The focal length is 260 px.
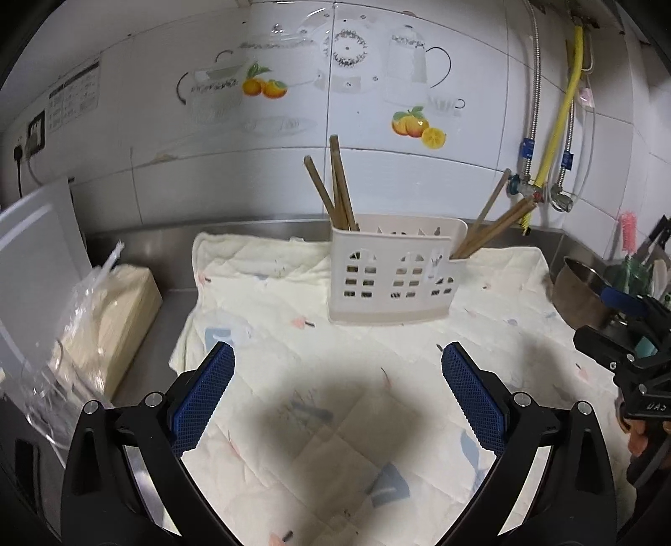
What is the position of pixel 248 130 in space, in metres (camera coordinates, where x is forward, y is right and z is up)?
(0.321, -0.131, 0.205)

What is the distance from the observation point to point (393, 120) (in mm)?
344

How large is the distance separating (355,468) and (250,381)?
151 mm

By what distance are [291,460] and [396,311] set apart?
0.783 feet

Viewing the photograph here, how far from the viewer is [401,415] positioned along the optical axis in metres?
0.244

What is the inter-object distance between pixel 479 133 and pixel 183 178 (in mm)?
508

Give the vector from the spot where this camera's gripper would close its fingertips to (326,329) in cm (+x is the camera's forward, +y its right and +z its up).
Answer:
(21.9, -1.5, -4.5)

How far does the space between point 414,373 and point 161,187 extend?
467 mm

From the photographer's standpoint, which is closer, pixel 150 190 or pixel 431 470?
pixel 431 470

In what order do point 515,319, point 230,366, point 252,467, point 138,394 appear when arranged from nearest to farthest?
point 230,366
point 252,467
point 138,394
point 515,319

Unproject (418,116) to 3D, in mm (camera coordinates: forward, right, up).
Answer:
(343, 127, 244)

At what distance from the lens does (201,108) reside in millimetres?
285

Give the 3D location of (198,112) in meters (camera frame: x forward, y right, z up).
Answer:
(0.288, -0.206, 0.235)

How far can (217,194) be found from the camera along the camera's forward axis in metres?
0.365

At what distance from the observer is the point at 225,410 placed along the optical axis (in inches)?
9.03

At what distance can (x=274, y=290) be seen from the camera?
0.394 metres

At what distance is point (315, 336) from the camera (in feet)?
1.110

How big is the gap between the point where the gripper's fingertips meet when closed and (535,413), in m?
0.099

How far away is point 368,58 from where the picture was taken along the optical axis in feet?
0.928

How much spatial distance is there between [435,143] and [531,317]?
358mm

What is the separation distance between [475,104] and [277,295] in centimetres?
46.9

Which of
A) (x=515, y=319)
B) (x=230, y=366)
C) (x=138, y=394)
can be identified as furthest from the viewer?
(x=515, y=319)

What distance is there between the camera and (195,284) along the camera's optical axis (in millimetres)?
407

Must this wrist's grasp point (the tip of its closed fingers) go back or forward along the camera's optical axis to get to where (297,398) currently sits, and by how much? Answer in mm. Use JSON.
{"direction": "forward", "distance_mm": 126}

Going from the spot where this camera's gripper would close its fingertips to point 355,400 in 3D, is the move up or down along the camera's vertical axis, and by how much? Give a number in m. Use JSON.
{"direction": "down", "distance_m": 0.107}

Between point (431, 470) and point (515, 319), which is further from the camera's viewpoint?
point (515, 319)
